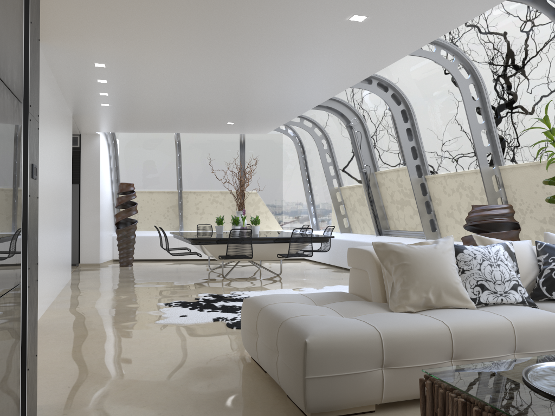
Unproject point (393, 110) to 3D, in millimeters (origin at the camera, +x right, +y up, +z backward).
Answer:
(1786, 1502, -7419)

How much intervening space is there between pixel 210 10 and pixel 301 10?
0.79 metres

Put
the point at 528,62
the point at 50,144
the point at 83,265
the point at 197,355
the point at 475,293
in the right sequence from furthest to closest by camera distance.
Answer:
the point at 83,265 > the point at 50,144 > the point at 528,62 > the point at 197,355 > the point at 475,293

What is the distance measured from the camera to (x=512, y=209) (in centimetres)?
517

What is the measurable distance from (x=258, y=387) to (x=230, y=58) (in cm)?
375

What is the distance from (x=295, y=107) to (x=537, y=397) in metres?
6.62

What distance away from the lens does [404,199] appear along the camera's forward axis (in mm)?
8262

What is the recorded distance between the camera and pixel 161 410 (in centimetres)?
273

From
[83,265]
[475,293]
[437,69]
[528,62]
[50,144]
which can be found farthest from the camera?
[83,265]

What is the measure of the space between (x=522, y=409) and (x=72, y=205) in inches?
409

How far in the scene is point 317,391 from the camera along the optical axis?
8.26 ft

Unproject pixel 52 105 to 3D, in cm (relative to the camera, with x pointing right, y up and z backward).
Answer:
(-285, 129, -609)

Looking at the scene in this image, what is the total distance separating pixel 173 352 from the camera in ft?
12.8

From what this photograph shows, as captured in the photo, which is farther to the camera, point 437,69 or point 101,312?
point 437,69

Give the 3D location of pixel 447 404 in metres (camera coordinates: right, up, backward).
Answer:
(0.70, -0.81, -1.97)

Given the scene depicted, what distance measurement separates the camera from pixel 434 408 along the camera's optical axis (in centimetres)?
204

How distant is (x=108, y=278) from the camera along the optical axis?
8.53 m

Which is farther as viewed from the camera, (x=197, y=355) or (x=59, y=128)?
(x=59, y=128)

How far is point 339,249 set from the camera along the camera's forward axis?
997 centimetres

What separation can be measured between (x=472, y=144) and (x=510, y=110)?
0.82 m

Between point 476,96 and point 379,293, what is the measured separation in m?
3.79

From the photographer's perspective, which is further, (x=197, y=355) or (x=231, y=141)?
(x=231, y=141)

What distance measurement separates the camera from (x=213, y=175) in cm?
1193
